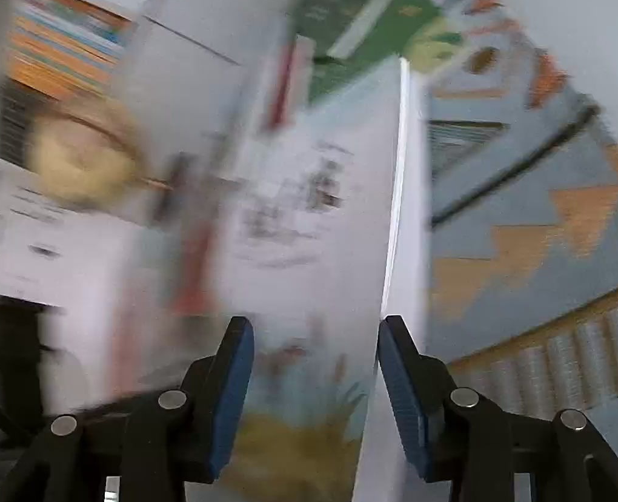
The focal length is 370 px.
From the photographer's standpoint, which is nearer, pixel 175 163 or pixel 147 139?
pixel 175 163

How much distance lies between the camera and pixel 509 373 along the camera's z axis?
0.342 feet

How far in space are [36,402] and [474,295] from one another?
0.251 m

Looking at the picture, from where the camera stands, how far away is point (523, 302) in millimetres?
109

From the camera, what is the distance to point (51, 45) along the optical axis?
1.536 ft

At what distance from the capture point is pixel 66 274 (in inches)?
65.11

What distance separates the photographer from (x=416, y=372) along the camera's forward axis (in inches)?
3.37

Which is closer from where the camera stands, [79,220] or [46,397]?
[46,397]

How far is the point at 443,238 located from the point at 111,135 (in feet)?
1.535

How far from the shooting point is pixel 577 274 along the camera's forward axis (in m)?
0.095

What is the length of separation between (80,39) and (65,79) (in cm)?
9.7

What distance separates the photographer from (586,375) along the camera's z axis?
3.26 inches

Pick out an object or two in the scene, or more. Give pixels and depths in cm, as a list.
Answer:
- globe [81, 160]: 43.4 cm
- rug [578, 227]: 9.8 cm

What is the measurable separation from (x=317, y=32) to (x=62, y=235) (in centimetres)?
196.5

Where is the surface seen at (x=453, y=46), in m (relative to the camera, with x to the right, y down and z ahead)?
(0.075, -0.105, 0.161)

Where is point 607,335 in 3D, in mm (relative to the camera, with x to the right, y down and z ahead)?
(87, 26, 81)

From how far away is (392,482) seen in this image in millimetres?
120

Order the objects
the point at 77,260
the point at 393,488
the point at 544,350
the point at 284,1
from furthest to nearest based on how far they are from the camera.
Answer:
the point at 77,260, the point at 284,1, the point at 393,488, the point at 544,350
